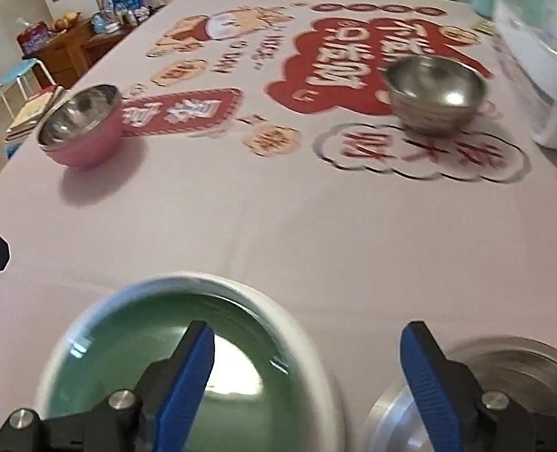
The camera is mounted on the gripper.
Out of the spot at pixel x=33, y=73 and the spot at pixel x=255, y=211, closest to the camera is the spot at pixel x=255, y=211.
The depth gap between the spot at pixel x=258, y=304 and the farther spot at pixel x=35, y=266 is 0.095m.
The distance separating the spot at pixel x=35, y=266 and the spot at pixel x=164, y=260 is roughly 0.164m.
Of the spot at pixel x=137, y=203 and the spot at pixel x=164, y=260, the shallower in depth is the spot at pixel x=164, y=260.
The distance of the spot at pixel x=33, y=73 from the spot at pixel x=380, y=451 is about 2.835m.
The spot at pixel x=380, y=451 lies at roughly 0.153m from the camera.
